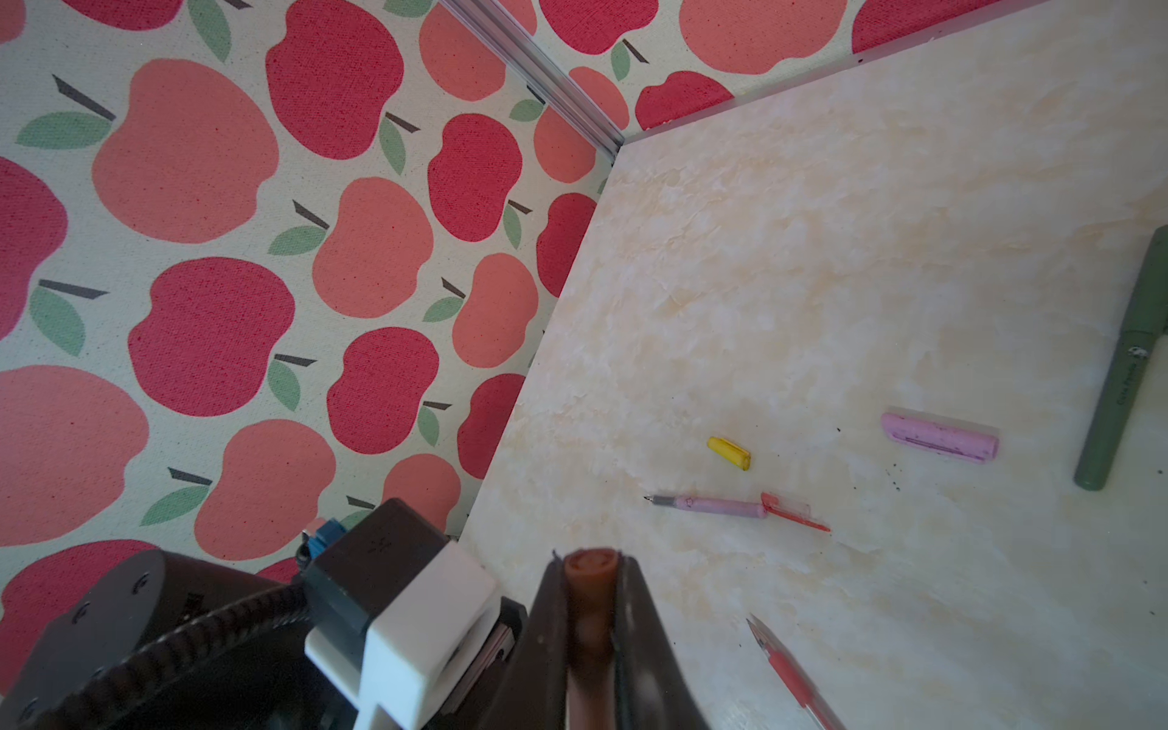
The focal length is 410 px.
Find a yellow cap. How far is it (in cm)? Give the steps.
Position in the image: (729, 454)
Endpoints: (709, 439), (750, 463)
Size in the image = sqrt((750 - 709)**2 + (463 - 439)**2) = 48 px
Real size ~ 4.0 cm
Distance from the camera = focal length * real size / size in the image = 410 * 4.0 / 48 = 34.2 cm
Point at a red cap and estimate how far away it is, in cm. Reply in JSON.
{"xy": [792, 511], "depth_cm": 31.3}
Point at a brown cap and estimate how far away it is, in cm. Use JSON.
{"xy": [589, 607], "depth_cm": 8.1}
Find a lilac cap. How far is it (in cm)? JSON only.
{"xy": [940, 437], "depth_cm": 25.5}
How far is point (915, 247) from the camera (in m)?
0.313
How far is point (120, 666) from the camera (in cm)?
8.9
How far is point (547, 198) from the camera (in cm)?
72.8
